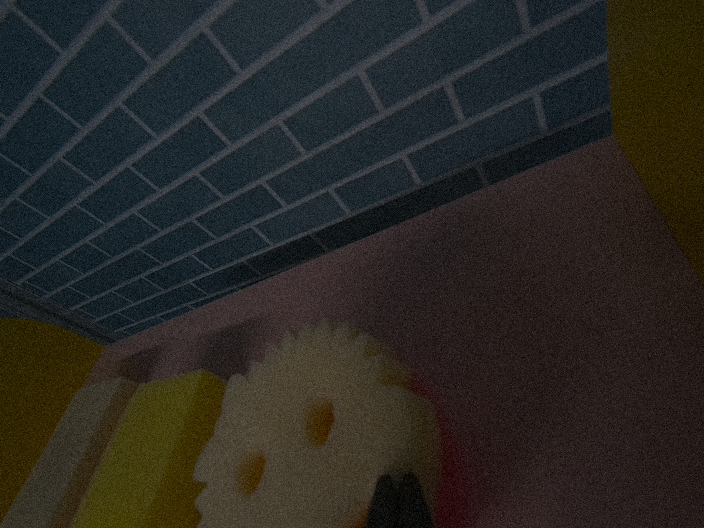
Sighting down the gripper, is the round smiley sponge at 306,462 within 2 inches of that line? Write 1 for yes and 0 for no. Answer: 1
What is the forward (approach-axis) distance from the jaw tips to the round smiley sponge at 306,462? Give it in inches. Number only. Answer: 0.4
